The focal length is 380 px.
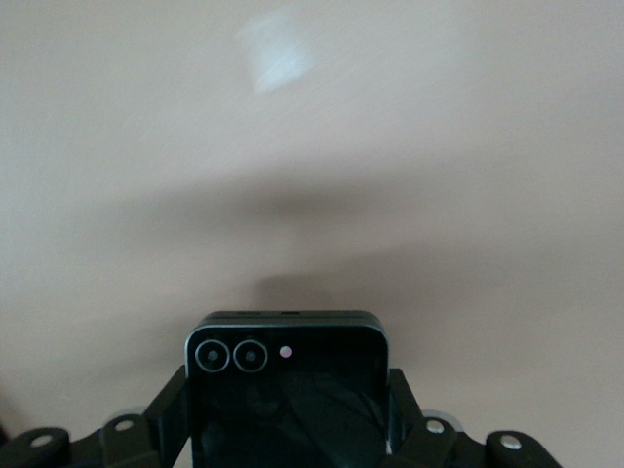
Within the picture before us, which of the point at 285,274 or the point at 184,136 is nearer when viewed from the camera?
the point at 184,136

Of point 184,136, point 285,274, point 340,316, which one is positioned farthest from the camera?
point 285,274

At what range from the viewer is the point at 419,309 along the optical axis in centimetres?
22.1

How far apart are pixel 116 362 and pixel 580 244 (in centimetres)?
27.9

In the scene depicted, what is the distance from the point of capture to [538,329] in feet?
0.749

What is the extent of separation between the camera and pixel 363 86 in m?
0.189

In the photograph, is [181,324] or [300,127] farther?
[181,324]

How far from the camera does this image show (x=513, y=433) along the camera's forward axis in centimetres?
10.2

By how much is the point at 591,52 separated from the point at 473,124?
0.067m

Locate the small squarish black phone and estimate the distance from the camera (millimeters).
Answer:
[288,400], 140 millimeters

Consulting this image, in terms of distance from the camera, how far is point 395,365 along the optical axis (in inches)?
9.04

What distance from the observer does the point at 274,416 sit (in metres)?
0.141

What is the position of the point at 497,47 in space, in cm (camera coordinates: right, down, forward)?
(9.1, -9.6, 18.7)

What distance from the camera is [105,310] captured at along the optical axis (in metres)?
0.213

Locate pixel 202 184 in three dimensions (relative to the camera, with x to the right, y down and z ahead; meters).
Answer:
(-0.059, -0.028, 0.198)

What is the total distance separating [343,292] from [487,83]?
0.439ft

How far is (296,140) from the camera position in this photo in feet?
0.638

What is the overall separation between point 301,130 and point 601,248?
0.606 ft
